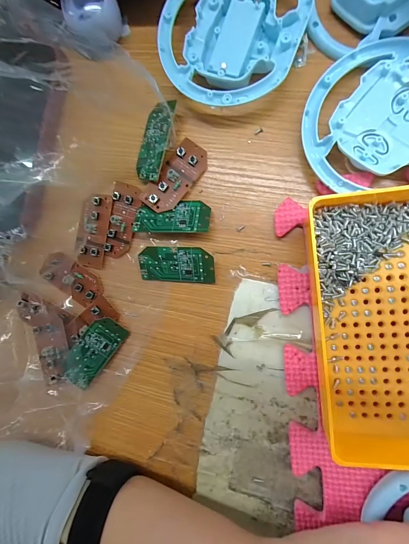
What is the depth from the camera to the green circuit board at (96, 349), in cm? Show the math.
Opposite edges: (115, 321), (68, 382)
Real size parallel to the image plane ≈ 6.2 cm
Apparent size = √((115 - 68)² + (382 - 321)²) = 77 px
Focal length ≈ 280 px
Depth = focal length × real size / apparent size = 280 × 6.2 / 77 = 22.5 cm
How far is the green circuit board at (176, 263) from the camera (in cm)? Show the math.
Opposite edges: (138, 262), (214, 266)
Real size parallel to the image plane ≈ 5.8 cm
Apparent size = √((214 - 138)² + (266 - 262)²) = 76 px
Depth = focal length × real size / apparent size = 280 × 5.8 / 76 = 21.4 cm
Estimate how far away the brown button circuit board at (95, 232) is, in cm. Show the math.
Opposite edges: (99, 195), (87, 266)
Real size parallel to the image plane ≈ 6.0 cm
Apparent size = √((99 - 87)² + (266 - 195)²) = 72 px
Depth = focal length × real size / apparent size = 280 × 6.0 / 72 = 23.3 cm
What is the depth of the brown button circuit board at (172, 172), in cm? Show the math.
Opposite edges: (200, 147), (149, 207)
Real size parallel to the image plane ≈ 6.2 cm
Apparent size = √((200 - 149)² + (207 - 147)²) = 79 px
Depth = focal length × real size / apparent size = 280 × 6.2 / 79 = 22.0 cm
